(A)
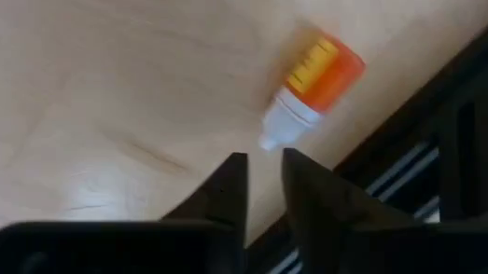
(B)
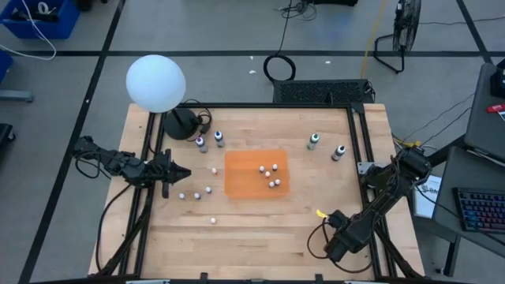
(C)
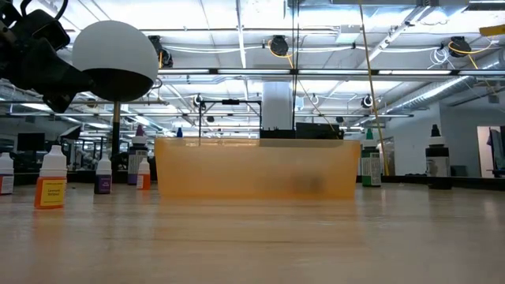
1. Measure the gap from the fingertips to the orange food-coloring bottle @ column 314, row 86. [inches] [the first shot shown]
That's about 1.2in.
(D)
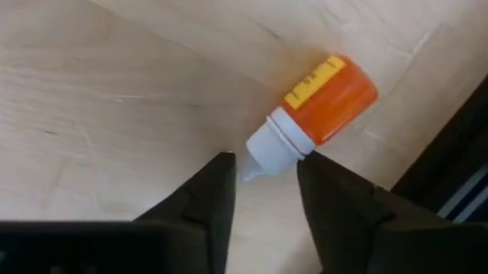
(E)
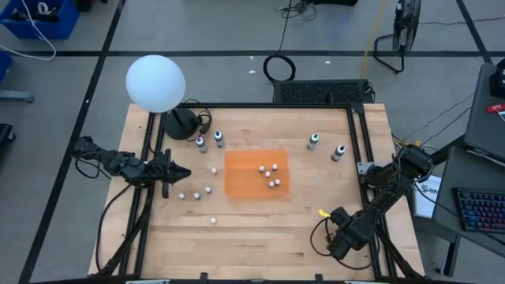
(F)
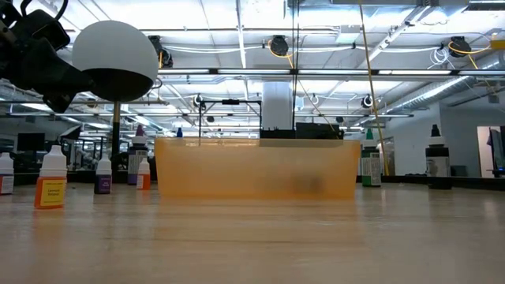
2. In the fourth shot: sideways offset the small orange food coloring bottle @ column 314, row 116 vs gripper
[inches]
0.4in right, roughly.
